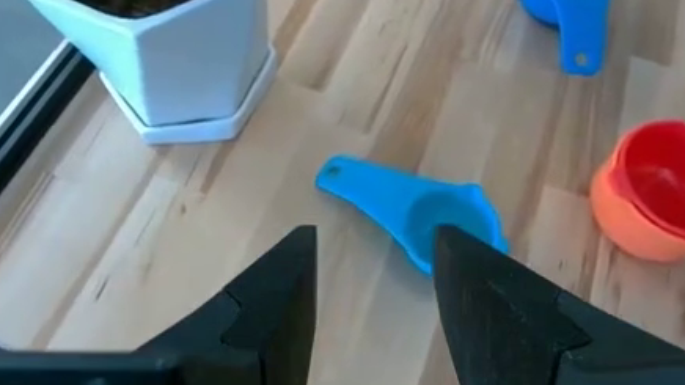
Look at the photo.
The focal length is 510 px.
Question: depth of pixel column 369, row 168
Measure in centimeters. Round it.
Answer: Estimated at 35 centimeters.

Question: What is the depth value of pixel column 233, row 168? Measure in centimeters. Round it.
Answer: Around 37 centimeters.

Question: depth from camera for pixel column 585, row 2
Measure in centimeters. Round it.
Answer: The depth is 38 centimeters.

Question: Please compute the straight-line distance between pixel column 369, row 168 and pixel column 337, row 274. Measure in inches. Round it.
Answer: Looks like 3 inches.

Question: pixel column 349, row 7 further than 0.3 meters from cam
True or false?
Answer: true

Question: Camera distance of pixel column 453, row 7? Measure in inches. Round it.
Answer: Somewhere near 17 inches.

